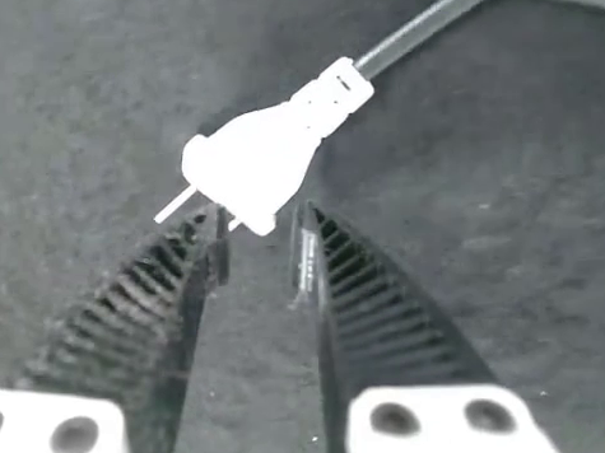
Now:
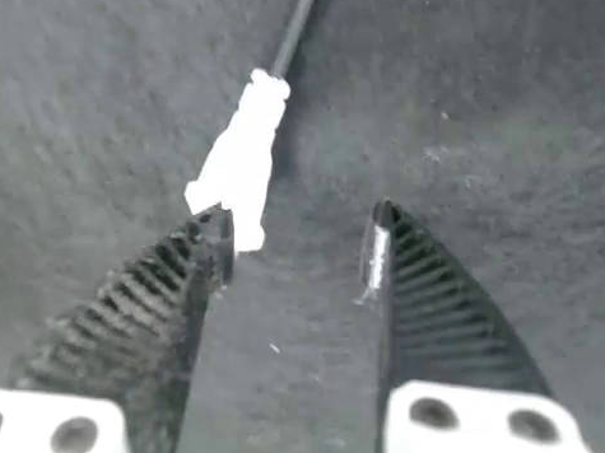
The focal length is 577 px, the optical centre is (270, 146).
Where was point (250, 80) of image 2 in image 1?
moved
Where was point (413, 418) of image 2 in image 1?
on the gripper
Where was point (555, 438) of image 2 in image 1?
on the gripper
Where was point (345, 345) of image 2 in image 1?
hidden
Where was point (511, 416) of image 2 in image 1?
on the gripper
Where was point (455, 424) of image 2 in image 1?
on the gripper
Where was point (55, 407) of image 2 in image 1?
on the gripper
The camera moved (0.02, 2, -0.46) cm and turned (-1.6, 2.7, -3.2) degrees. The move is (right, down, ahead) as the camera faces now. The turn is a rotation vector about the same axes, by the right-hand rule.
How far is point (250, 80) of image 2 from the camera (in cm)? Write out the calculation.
In image 1: it moved, so can't triangulate
Depth by eye ≈ 13.5 cm
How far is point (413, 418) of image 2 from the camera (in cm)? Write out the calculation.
In image 1: it moves with the camera, so can't triangulate
Depth by eye ≈ 7.5 cm
